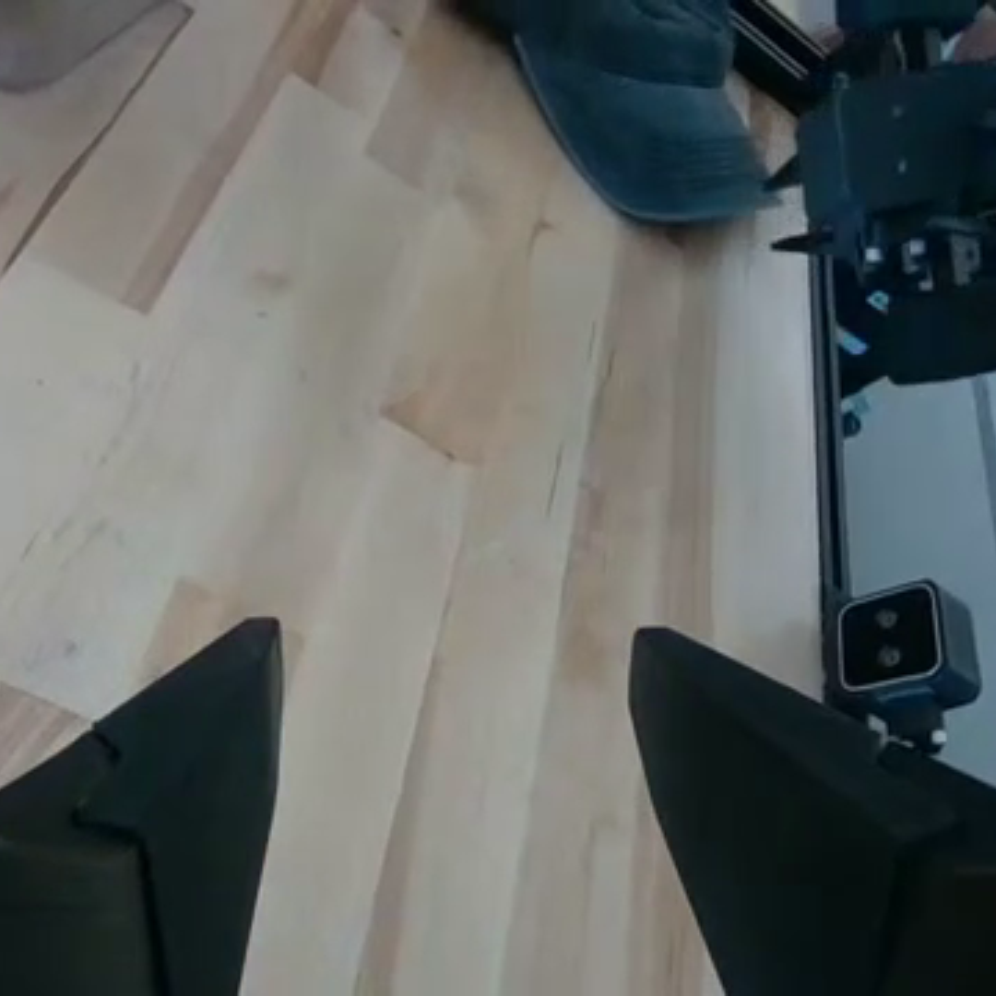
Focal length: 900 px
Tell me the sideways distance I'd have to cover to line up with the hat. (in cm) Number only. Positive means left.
-10.6
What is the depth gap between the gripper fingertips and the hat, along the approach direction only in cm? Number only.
40.4
